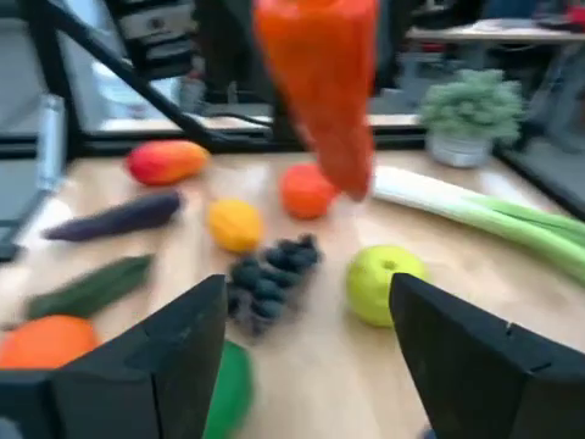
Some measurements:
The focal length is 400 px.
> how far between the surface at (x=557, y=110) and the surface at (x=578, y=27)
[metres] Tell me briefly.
Best guess: 0.635 m.
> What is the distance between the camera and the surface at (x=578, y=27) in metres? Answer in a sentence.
That's 2.391 m.
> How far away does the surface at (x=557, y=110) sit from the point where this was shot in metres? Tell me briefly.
Looks like 2.880 m.
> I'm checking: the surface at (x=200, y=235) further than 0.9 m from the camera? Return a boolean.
False
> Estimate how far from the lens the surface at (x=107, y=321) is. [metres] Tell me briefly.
0.360 m, roughly.
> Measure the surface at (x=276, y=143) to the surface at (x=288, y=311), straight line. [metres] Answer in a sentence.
It comes to 0.371 m.
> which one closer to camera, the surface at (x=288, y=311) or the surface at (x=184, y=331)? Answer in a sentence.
The surface at (x=184, y=331) is nearer the lens.
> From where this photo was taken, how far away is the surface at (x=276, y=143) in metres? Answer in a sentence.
I'd say 0.679 m.
